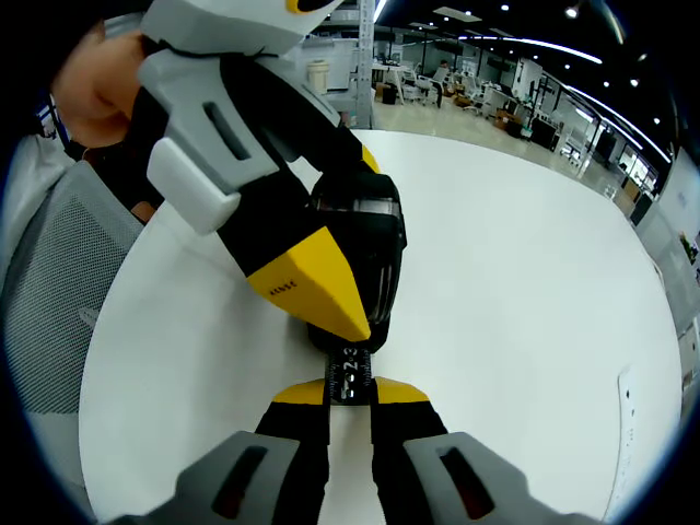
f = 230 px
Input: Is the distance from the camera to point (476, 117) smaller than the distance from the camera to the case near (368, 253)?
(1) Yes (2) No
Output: 2
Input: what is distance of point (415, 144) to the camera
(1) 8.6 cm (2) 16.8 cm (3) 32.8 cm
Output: 3
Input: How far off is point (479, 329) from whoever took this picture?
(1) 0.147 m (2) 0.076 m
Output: 1
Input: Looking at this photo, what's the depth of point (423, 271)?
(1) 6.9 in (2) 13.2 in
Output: 1
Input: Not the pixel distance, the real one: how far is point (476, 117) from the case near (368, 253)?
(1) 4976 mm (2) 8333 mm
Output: 1
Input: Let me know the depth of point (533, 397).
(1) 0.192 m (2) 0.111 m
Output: 2
